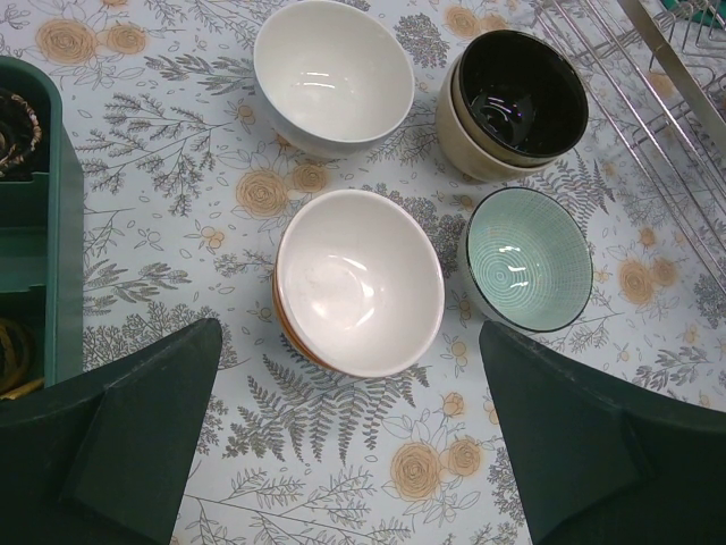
Projected onto the approach axis, the distance from the fingertips to the white bowl near (x=336, y=82) comes to 10.6 inches.
In this image, the depth of the dark bowl near (x=523, y=93) is roughly 14.8 inches.
I need to move sideways to line up with the dark bowl near (x=523, y=93), and the move is 5.7 inches to the right.
Relative to the gripper, the white bowl near (x=336, y=82) is on the left.
Along the camera's viewing axis, the green compartment tray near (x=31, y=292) is 8.7 inches out.
The remaining forward travel before the fingers are even with the pale teal bowl near (x=525, y=261) is 6.5 inches.
